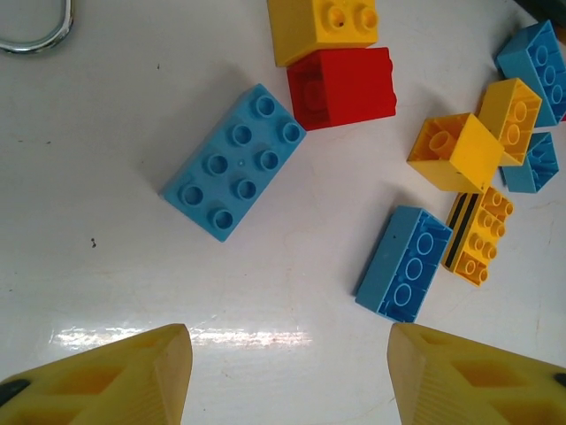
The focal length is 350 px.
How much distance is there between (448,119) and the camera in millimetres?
204

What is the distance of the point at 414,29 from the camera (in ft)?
0.676

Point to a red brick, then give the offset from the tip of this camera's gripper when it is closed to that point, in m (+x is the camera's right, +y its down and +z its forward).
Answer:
(342,87), offset (0.024, -0.089, 0.058)

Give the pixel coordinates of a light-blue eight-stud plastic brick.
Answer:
(234, 161)

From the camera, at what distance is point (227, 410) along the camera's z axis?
0.180 meters

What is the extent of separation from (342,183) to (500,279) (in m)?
0.174

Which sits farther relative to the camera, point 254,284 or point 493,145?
point 493,145

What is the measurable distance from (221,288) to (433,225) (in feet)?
0.417

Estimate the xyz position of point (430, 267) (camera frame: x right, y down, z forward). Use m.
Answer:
(0.086, 0.033, 0.204)

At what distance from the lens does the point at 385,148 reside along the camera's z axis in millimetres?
206

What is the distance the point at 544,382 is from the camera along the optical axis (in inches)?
2.40

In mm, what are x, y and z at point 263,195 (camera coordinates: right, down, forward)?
(-10, -8, 175)

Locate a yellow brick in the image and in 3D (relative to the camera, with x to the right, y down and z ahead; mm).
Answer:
(323, 27), at (16, -73, 137)

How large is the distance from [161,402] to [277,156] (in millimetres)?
103

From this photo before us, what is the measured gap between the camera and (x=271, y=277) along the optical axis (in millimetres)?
182

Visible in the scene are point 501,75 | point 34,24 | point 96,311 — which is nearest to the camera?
point 34,24

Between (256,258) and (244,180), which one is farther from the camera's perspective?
(256,258)

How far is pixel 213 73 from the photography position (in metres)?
0.157

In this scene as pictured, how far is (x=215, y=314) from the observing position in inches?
6.73

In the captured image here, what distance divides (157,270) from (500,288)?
0.261 meters
